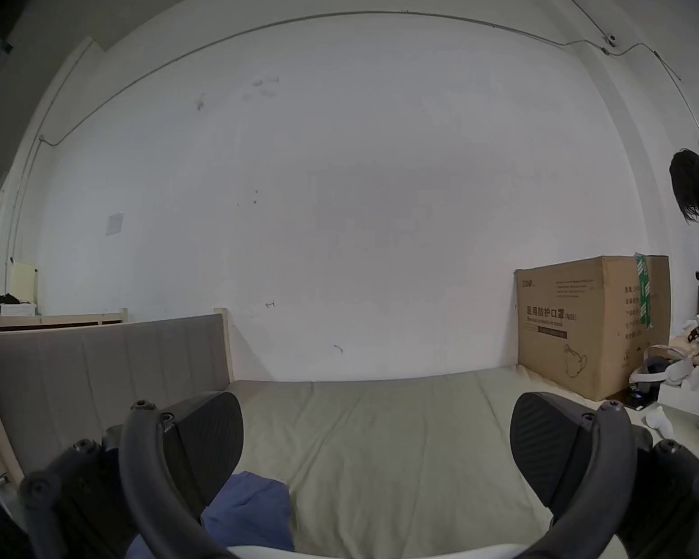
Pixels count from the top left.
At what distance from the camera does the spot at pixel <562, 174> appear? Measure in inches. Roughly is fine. 45
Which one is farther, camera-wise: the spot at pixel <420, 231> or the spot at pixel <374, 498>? spot at pixel <420, 231>
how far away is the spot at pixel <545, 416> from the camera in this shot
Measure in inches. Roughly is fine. 2
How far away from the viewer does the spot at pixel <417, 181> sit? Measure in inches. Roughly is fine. 48
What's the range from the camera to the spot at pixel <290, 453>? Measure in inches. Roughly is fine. 22
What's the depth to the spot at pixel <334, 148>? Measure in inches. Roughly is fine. 50
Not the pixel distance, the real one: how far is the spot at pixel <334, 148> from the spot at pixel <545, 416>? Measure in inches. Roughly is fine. 56
